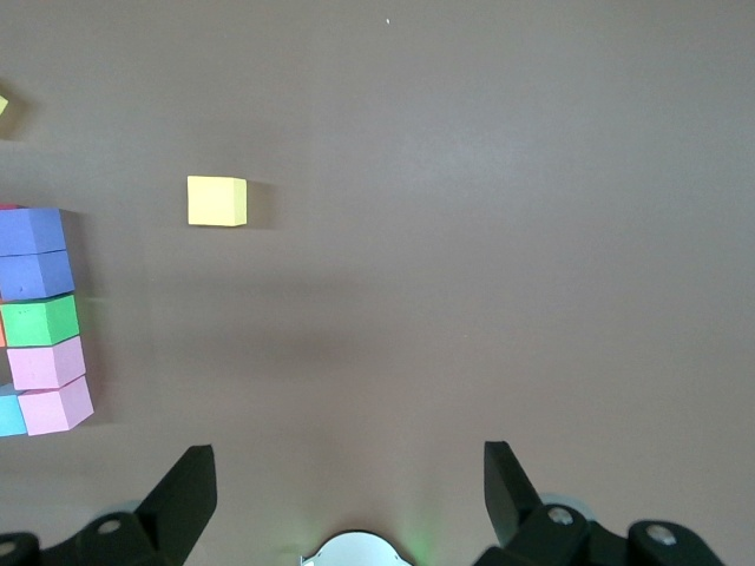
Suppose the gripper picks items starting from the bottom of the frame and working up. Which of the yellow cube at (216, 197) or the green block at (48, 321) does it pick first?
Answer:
The green block.
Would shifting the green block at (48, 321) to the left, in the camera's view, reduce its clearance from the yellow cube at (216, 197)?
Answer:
No.
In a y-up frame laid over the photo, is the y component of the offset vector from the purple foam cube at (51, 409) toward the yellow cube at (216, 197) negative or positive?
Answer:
Positive.
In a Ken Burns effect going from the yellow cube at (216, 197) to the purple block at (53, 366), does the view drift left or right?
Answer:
Left.
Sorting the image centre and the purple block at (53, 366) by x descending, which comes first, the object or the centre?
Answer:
The centre.
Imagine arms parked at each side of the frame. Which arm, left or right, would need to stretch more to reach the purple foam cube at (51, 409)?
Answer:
Right.
